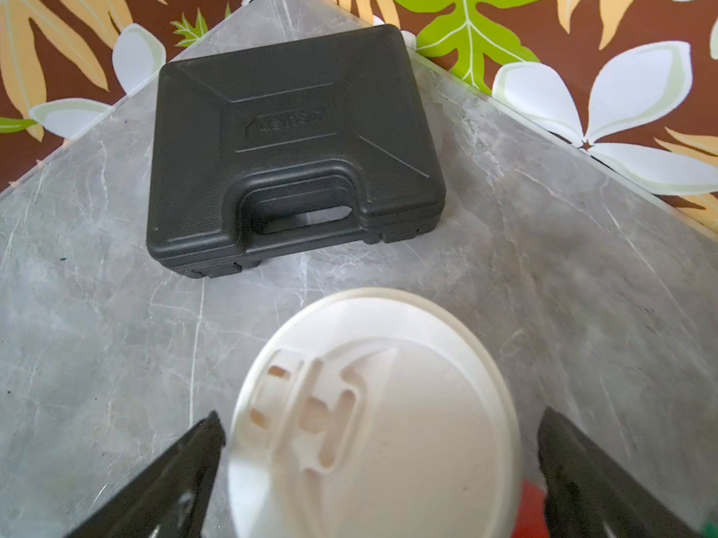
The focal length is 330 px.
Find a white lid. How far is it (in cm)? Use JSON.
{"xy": [374, 450], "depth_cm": 9.3}
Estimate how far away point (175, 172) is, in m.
0.263
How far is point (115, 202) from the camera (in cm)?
33.2
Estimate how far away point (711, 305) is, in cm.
27.7
